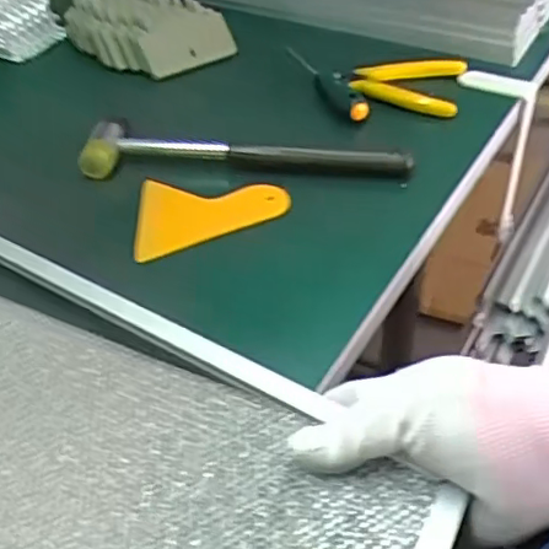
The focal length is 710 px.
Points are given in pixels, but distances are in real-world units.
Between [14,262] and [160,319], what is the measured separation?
114mm

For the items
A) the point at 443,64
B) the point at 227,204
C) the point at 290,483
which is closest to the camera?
the point at 290,483

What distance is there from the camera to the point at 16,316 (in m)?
0.395

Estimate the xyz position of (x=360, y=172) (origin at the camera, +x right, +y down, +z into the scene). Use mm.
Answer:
(61, -72, 504)

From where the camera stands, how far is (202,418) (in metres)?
0.337

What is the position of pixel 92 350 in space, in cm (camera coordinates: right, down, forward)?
(-9.6, 4.0, 37.3)

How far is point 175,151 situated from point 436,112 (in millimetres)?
205

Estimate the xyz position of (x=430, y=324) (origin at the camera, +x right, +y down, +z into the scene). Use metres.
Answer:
(0.300, 0.097, 1.367)

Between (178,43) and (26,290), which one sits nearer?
(26,290)

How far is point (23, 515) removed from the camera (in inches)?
12.36

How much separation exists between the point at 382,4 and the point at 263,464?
46.7 cm

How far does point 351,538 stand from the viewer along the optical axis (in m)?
0.288

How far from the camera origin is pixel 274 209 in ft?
1.610

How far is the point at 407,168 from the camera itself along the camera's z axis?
1.615ft

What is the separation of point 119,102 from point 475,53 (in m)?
0.318

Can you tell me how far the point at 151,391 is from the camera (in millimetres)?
352

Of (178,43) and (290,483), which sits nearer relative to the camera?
(290,483)

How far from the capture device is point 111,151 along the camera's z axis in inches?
19.99

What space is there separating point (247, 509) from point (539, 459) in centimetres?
12.0

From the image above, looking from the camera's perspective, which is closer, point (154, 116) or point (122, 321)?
point (122, 321)

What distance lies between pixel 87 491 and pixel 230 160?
0.275m

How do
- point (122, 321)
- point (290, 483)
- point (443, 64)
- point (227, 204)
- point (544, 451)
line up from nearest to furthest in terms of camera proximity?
1. point (544, 451)
2. point (290, 483)
3. point (122, 321)
4. point (227, 204)
5. point (443, 64)

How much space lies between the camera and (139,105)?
0.604 meters
